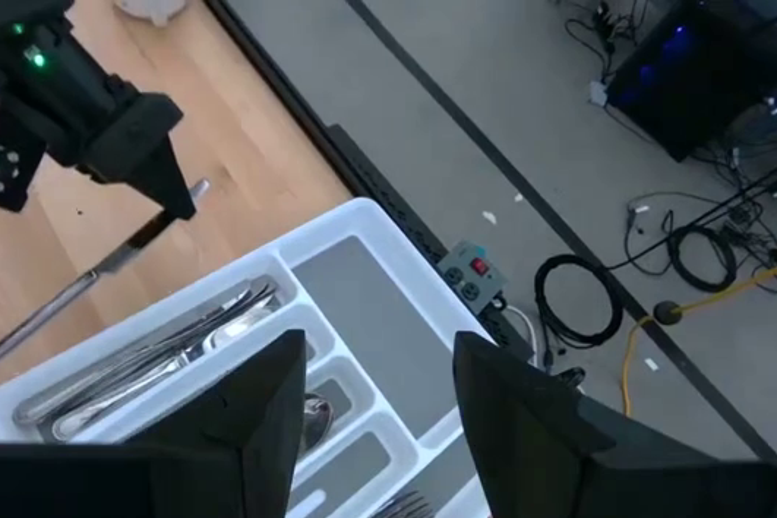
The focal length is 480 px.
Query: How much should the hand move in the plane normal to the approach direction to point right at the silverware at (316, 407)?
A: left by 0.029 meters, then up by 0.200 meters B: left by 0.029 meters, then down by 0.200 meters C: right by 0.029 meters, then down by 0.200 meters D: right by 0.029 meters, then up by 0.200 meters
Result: B
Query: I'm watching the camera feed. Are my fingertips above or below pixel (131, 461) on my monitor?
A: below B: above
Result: B
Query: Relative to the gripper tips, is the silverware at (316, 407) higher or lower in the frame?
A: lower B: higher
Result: A
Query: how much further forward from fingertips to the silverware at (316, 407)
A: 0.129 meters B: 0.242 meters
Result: B
